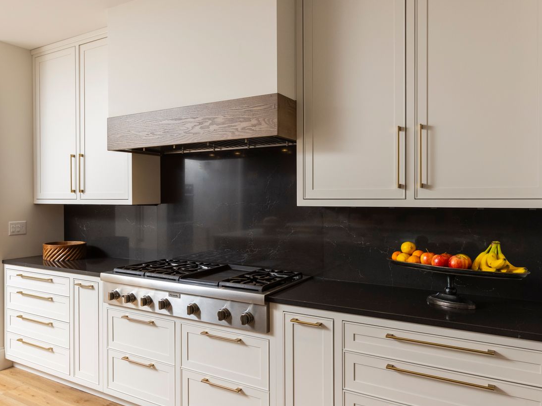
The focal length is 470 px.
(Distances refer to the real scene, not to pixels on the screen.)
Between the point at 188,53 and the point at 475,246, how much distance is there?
181cm

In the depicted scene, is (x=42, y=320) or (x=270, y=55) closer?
(x=270, y=55)

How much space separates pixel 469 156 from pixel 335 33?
889 mm

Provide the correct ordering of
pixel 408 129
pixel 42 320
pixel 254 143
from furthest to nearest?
pixel 42 320
pixel 254 143
pixel 408 129

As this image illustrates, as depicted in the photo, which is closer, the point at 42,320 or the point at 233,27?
the point at 233,27

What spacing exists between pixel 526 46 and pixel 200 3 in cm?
159

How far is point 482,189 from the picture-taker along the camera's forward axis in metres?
2.19

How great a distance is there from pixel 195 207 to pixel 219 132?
90 centimetres

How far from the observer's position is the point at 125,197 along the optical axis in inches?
123

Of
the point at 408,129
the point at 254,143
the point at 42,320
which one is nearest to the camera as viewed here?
the point at 408,129

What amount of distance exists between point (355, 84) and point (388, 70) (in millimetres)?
166

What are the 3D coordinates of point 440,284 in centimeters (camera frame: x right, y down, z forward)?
(84, 42, 254)

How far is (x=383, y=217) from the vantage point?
2.66 metres

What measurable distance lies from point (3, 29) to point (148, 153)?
143 centimetres

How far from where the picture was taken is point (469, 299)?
2398 millimetres

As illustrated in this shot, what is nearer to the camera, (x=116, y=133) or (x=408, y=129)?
(x=408, y=129)

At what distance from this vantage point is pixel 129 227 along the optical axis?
3.57 meters

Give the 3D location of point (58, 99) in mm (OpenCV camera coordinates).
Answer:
(-1669, -812, 3493)

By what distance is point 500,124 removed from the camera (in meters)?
2.15

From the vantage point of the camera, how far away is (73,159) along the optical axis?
3.39 meters

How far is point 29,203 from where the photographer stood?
364cm

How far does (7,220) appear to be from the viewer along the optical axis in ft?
11.3

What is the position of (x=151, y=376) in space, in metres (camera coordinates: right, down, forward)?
(-0.71, 1.03, 2.70)
